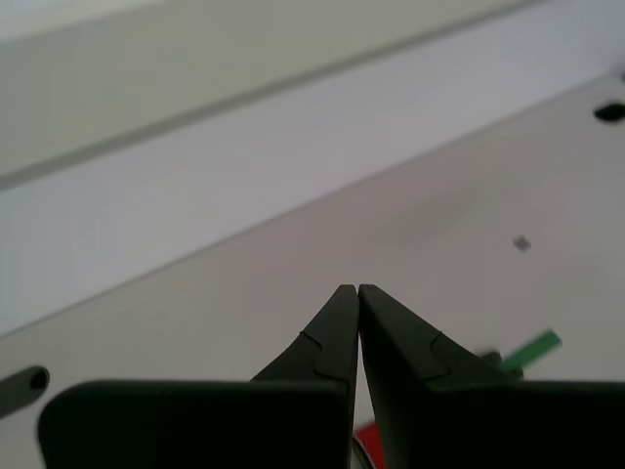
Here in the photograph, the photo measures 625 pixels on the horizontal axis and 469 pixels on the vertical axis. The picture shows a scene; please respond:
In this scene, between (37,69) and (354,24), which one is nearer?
(37,69)

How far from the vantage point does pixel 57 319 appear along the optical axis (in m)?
0.628

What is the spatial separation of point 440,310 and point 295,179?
0.318 metres

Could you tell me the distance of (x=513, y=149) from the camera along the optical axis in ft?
2.345

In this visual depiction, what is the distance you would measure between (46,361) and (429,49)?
0.766 meters

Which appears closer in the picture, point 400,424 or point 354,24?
point 400,424

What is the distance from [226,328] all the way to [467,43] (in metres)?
0.589

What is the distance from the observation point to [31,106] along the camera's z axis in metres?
0.378

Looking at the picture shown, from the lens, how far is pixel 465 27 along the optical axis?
57.9 cm

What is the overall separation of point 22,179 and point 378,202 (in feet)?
1.749

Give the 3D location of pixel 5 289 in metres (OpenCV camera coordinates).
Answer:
(-0.450, 0.078, 0.551)

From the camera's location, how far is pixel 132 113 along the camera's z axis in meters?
0.430

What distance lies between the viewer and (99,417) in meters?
0.034

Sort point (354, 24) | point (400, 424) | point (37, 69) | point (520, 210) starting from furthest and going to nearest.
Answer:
point (520, 210)
point (354, 24)
point (37, 69)
point (400, 424)

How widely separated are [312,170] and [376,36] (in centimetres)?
23.4

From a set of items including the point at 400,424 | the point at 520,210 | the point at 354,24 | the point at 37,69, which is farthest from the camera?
the point at 520,210

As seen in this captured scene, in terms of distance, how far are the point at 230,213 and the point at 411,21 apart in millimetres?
397

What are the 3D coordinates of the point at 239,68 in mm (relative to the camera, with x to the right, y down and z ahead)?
(-89, -198, 451)

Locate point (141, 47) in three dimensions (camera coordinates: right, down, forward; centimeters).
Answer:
(-17.8, -19.3, 38.7)

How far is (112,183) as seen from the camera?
0.509 m

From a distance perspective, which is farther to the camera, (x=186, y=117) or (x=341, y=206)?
(x=341, y=206)

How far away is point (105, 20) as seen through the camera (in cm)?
35.7

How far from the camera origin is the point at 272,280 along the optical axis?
0.638 meters
